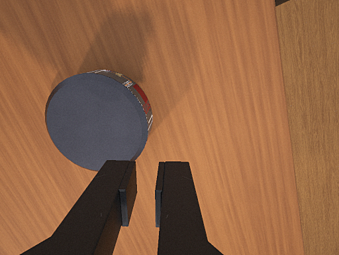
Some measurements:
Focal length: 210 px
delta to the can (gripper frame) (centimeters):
left by 4.7, up by 0.1, forward by 7.8
